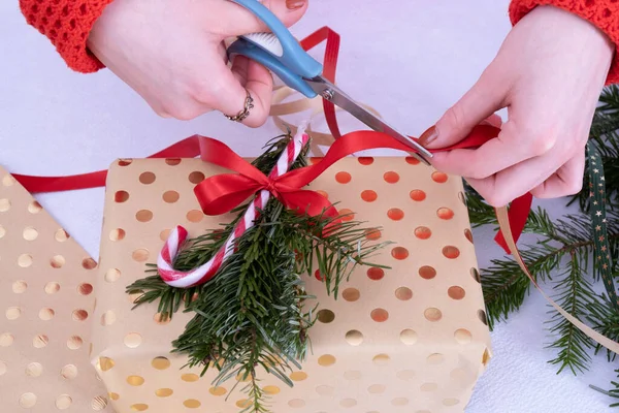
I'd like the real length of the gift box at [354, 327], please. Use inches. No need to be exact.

Around 10in long.

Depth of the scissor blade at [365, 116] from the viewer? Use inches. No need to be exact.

About 27in from the camera.

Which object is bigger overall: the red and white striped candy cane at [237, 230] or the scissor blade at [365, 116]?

The red and white striped candy cane is bigger in reality.

